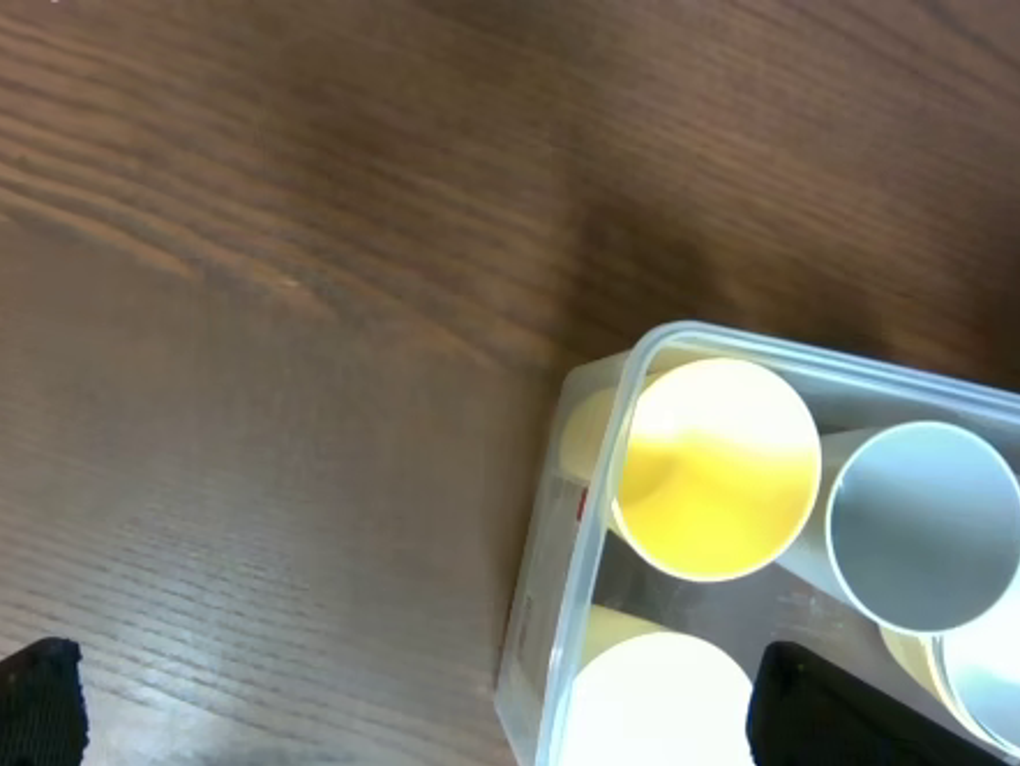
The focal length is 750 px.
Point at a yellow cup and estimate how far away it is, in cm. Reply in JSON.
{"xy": [721, 462], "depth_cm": 30.3}
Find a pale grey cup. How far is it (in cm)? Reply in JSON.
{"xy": [912, 541], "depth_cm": 29.5}
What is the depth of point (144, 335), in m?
0.313
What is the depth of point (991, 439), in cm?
28.4
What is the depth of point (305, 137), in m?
0.320
